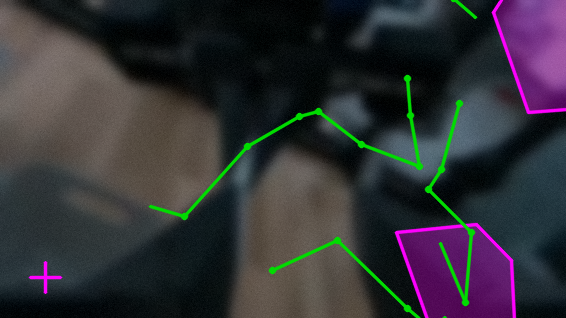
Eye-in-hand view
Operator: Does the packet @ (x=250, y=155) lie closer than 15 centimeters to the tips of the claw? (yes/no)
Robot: Yes.
